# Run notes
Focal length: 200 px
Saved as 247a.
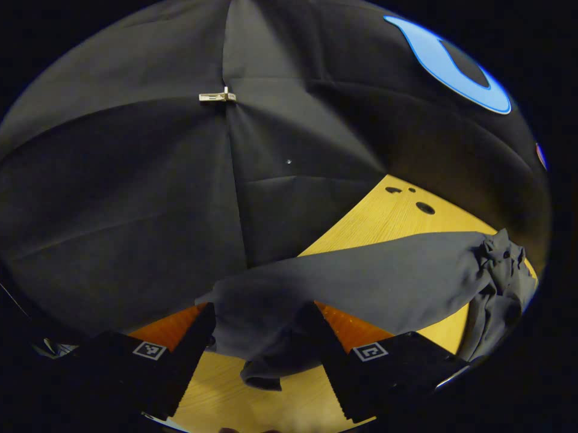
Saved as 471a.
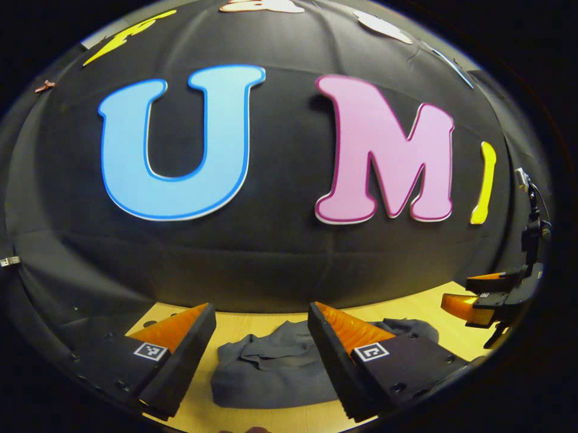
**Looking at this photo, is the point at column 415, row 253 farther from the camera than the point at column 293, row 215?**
yes

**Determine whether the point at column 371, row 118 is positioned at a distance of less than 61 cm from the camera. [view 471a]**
yes

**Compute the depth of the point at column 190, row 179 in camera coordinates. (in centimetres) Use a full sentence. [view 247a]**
From where the picture was taken, the point at column 190, row 179 is about 43.8 cm away.

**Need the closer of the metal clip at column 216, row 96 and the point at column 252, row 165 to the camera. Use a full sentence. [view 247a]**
Of the metal clip at column 216, row 96 and the point at column 252, row 165, nearest the camera position is the metal clip at column 216, row 96.

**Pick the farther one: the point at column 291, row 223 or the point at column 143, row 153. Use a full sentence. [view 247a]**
Comparing the point at column 143, row 153 and the point at column 291, row 223, the more distant object is the point at column 291, row 223.

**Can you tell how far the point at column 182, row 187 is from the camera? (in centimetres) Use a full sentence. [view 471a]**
Seen from the camera, the point at column 182, row 187 lies at a depth of 27.1 cm.

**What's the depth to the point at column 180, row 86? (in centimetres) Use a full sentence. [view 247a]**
The distance between the camera and the point at column 180, row 86 comes out to 30.4 cm.

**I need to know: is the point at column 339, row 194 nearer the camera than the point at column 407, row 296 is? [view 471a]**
yes

